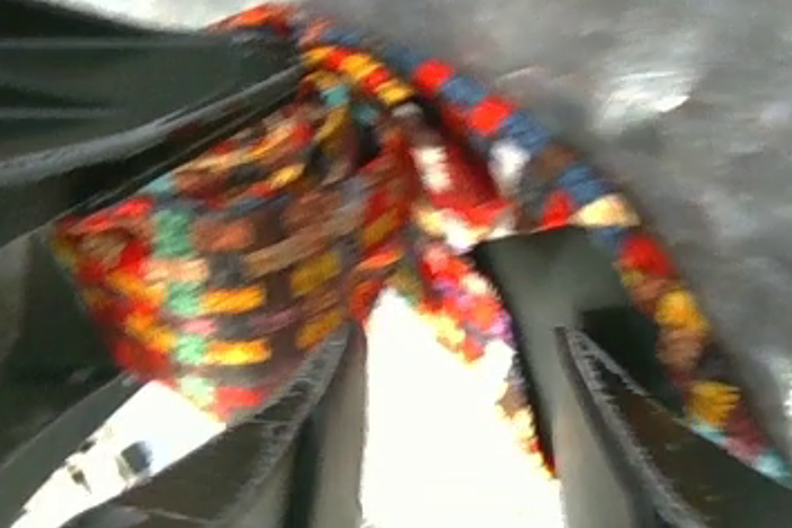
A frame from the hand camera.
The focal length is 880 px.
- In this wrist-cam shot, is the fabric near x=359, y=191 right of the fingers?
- No.
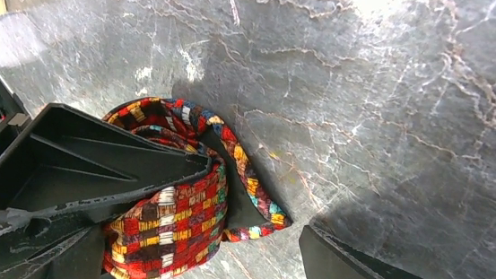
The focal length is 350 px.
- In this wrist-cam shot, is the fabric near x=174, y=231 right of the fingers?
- No.
